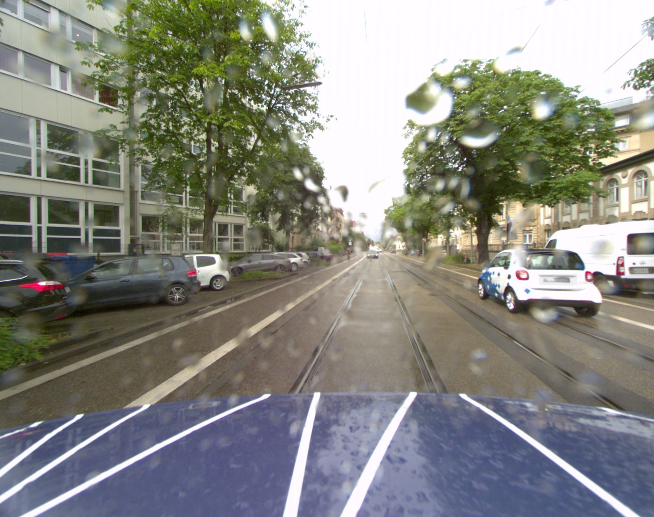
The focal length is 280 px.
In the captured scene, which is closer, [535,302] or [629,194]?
[535,302]

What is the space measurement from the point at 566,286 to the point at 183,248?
2357cm

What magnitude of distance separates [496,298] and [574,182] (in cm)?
1223

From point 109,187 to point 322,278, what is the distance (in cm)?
1321

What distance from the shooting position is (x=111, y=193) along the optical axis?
15394mm

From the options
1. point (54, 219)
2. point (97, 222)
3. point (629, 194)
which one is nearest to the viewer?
point (54, 219)

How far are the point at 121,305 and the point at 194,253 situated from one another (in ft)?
56.2

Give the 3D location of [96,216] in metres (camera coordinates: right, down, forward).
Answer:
(-15.39, -2.82, 18.38)

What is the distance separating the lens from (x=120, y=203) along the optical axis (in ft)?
51.6

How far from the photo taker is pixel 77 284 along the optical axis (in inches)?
267

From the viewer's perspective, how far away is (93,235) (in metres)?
14.9

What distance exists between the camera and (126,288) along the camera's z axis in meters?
7.26

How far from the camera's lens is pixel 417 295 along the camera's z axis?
1017 cm

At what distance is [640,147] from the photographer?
116 feet

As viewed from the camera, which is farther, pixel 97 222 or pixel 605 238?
pixel 97 222

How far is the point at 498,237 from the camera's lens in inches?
1785

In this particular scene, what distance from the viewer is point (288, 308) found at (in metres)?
8.31

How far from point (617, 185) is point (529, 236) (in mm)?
19917

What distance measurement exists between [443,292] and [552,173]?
12528 millimetres

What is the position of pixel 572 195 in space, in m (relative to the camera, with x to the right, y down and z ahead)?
(13.26, -3.44, 15.81)

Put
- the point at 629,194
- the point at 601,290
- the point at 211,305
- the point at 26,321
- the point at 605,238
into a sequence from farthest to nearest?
the point at 629,194, the point at 605,238, the point at 211,305, the point at 601,290, the point at 26,321

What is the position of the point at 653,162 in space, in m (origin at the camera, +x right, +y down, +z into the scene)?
(22.40, -6.61, 20.15)

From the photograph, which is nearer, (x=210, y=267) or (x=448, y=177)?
(x=210, y=267)
